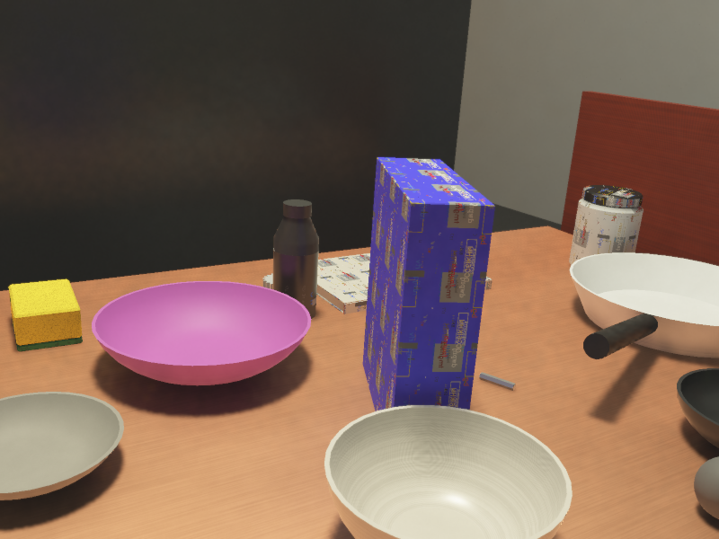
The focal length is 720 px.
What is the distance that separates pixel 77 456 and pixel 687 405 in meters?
0.463

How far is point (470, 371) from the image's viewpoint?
514 millimetres

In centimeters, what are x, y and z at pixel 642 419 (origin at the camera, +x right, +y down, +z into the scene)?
(24.2, 12.9, 61.6)

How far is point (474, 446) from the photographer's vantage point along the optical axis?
1.634ft

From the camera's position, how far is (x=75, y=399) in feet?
1.800

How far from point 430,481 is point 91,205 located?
31.35 inches

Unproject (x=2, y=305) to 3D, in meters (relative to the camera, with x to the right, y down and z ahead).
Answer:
(-0.378, 0.039, 0.763)

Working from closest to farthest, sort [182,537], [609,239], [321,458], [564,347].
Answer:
[182,537]
[321,458]
[564,347]
[609,239]

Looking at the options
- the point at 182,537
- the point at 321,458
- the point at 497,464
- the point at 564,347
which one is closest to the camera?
the point at 182,537

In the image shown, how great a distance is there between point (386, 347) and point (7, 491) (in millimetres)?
271

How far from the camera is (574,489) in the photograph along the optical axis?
516mm

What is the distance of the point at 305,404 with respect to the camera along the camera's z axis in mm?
606

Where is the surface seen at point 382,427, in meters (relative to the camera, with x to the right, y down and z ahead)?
(0.016, 0.108, 0.494)

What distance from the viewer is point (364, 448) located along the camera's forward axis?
0.483 m

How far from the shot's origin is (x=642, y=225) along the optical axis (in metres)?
1.112

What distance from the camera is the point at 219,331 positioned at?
72.1cm

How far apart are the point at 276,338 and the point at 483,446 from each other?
265 mm

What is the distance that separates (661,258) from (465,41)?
2.050 feet

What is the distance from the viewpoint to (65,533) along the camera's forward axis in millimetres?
442

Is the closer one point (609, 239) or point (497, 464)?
point (497, 464)

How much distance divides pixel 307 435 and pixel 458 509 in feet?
0.454

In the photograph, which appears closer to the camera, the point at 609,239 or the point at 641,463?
the point at 641,463

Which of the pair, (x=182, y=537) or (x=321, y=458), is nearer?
(x=182, y=537)
